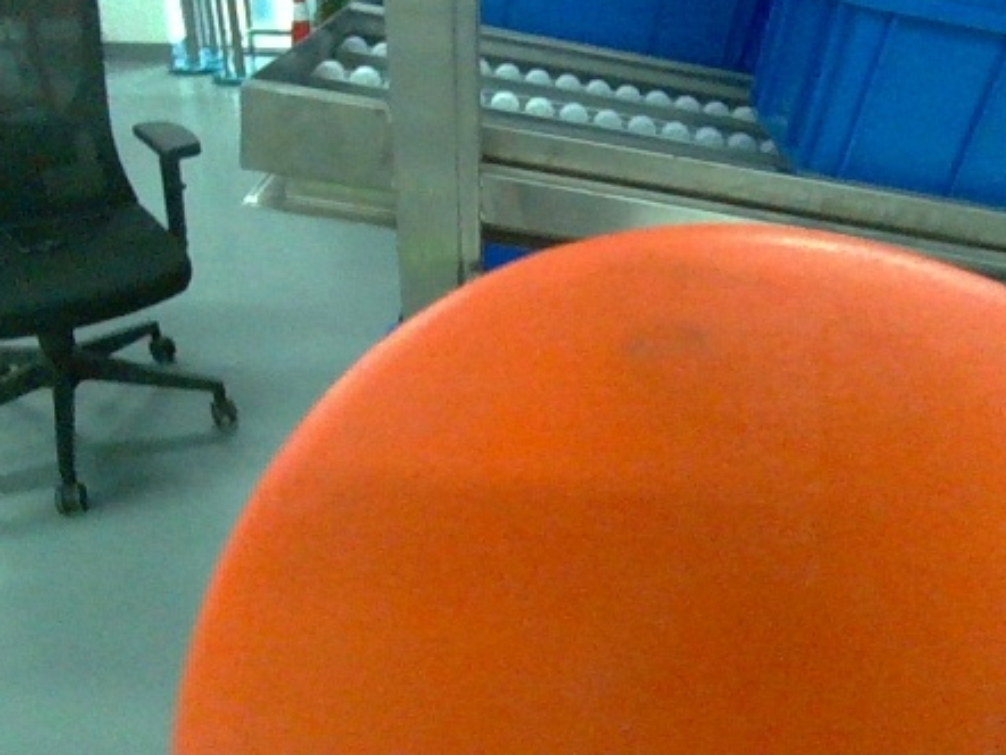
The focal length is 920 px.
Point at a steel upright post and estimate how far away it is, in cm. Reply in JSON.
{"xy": [431, 53], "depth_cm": 65.1}
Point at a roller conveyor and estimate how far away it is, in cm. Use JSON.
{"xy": [574, 98], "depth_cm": 103.0}
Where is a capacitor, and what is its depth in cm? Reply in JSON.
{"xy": [734, 587], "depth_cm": 6.5}
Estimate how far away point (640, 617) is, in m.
0.064
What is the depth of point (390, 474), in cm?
7.2
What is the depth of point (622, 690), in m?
0.063
